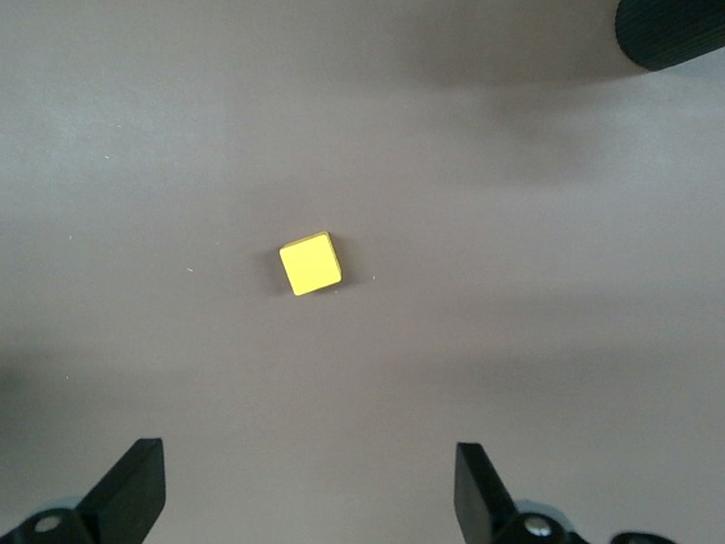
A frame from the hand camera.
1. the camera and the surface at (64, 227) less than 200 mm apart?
no
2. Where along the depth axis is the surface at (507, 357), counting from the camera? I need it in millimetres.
564
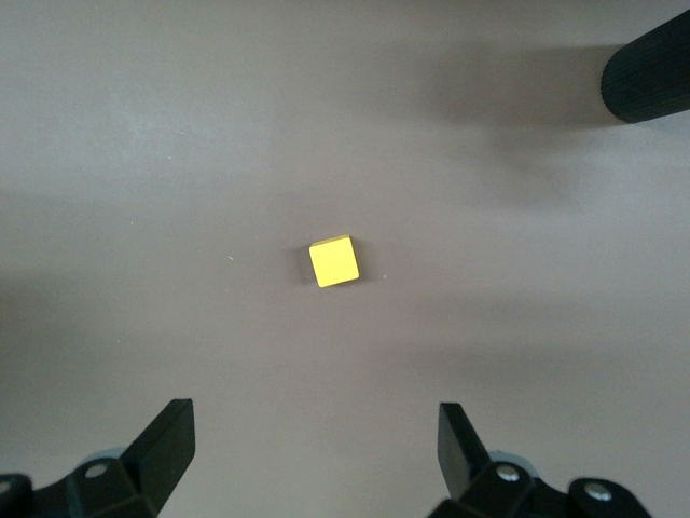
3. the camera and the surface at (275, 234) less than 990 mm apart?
yes
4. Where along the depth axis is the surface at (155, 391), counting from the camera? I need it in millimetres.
560
